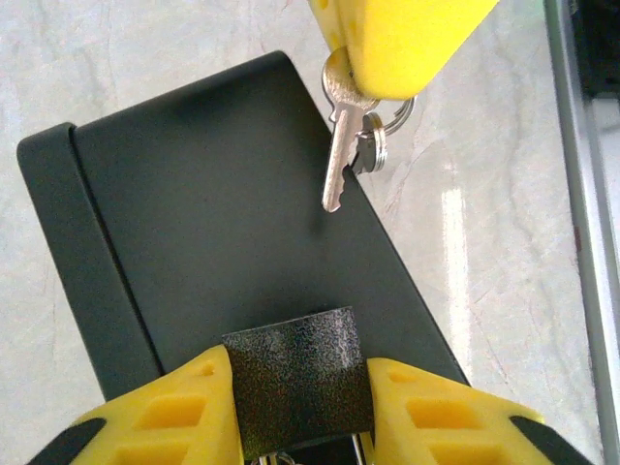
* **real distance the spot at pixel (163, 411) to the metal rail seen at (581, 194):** 339 mm
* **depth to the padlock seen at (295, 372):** 82 mm
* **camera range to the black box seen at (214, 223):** 104 mm
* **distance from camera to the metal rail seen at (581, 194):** 296 mm
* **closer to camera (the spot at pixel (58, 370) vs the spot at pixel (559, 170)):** the spot at pixel (58, 370)
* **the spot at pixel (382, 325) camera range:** 100 mm
